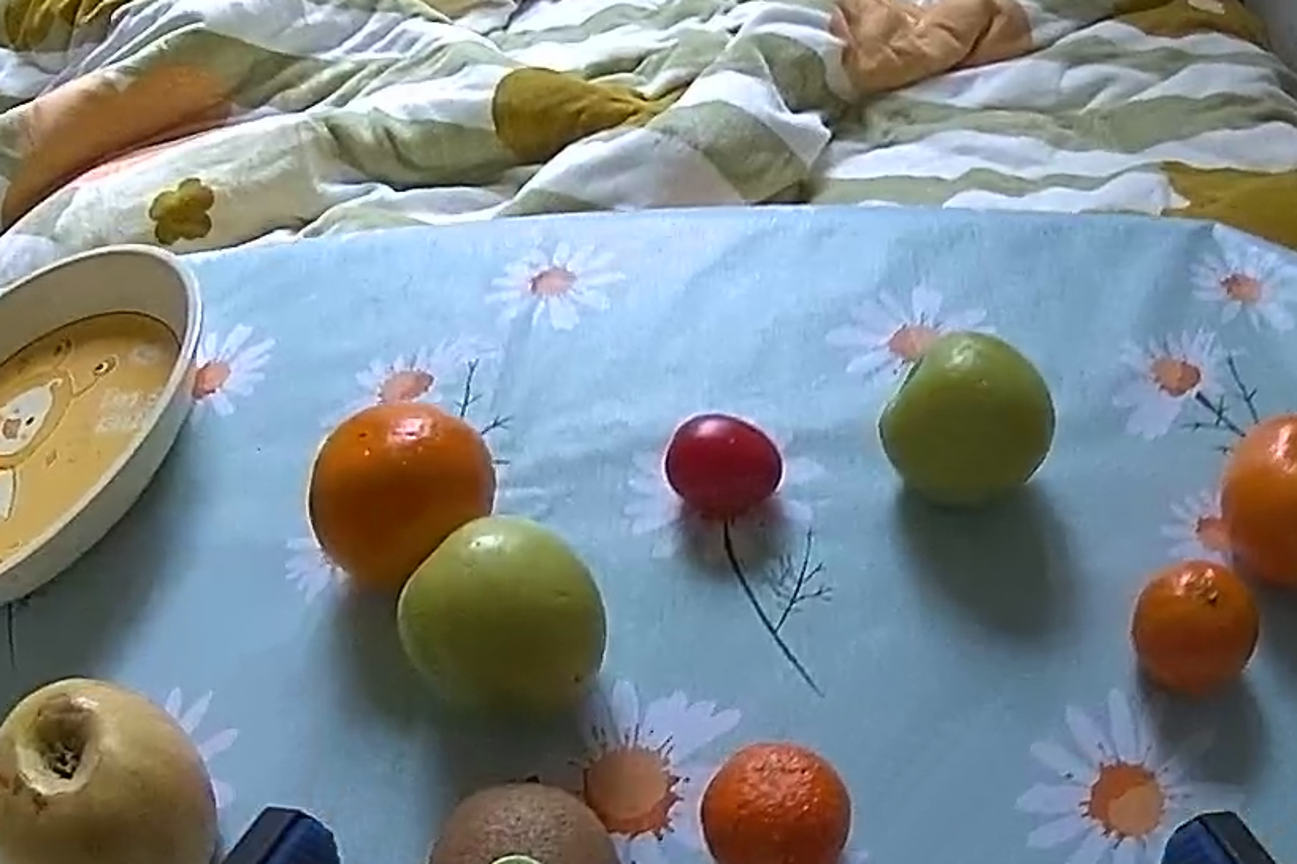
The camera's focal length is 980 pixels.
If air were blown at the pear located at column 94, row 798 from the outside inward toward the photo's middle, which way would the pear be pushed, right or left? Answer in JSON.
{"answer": "right"}

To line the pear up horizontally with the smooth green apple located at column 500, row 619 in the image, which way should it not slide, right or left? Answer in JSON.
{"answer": "left"}

